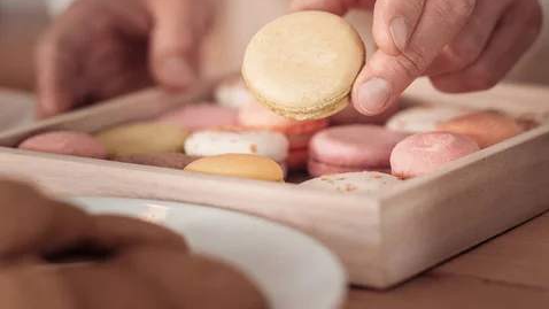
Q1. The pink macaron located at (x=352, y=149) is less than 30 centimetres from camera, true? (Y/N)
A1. N

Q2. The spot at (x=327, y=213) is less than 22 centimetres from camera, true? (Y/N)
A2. N

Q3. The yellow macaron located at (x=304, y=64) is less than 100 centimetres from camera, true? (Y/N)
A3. Y

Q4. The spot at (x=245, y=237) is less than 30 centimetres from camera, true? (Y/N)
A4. N

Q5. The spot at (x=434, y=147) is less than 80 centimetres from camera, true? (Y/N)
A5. Y

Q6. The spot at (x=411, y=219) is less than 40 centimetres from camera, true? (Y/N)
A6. N

